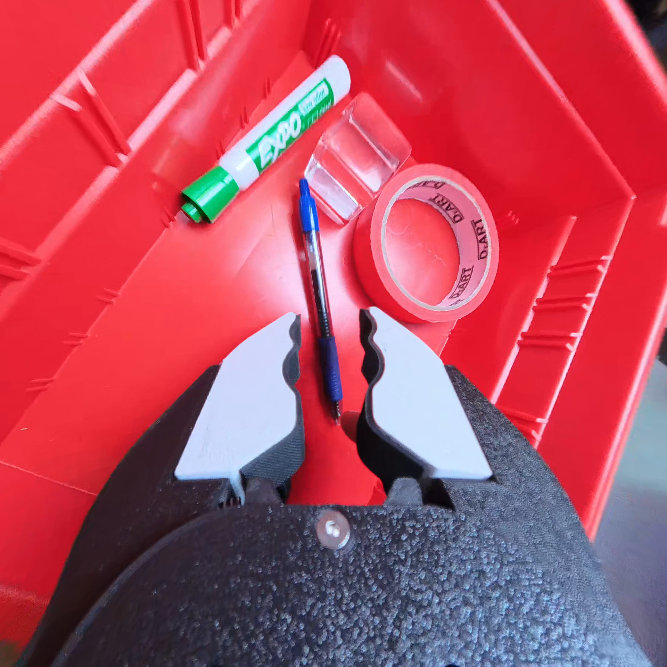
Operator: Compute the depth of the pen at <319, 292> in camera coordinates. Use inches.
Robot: Roughly 6.3 in
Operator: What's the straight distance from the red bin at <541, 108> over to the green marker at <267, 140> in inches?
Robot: Roughly 5.3 in
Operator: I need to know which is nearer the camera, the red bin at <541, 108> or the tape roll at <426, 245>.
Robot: The red bin
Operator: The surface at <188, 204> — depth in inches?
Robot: Roughly 5.3 in
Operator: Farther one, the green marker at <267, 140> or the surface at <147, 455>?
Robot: The green marker at <267, 140>
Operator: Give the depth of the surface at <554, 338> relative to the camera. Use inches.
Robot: Roughly 5.7 in
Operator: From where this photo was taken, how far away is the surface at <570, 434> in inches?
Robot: Roughly 4.7 in
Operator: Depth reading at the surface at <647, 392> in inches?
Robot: Roughly 11.4 in
